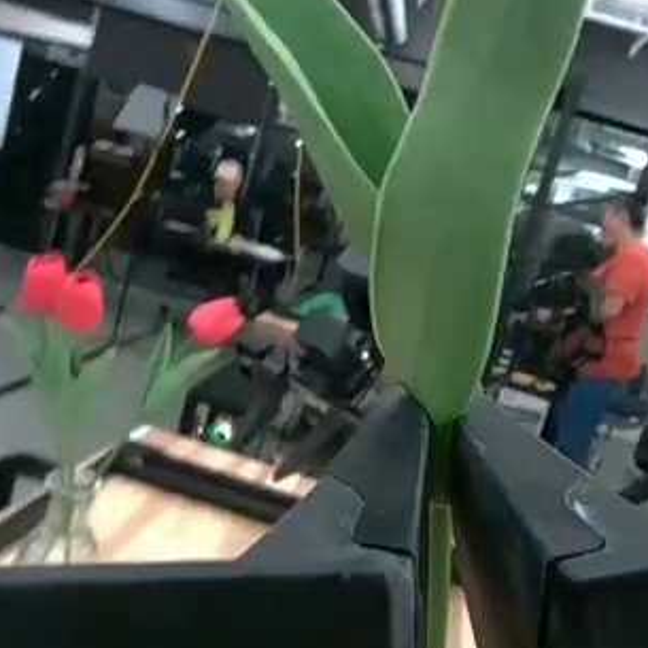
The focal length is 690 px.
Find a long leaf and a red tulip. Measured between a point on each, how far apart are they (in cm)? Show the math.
Long leaf: at (468, 81), depth ≈ 8.8 cm
Red tulip: at (43, 275), depth ≈ 52.8 cm
Offset across the image ≈ 26.7 cm
Depth offset = 52.8 − 8.8 = 44.0 cm
Straight-line distance = √(offset across the image² + depth offset²) = √(26.7² + 44.0²) = 51.5 cm
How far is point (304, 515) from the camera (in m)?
0.066
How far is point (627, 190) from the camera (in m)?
5.180
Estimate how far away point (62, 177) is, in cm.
494.4
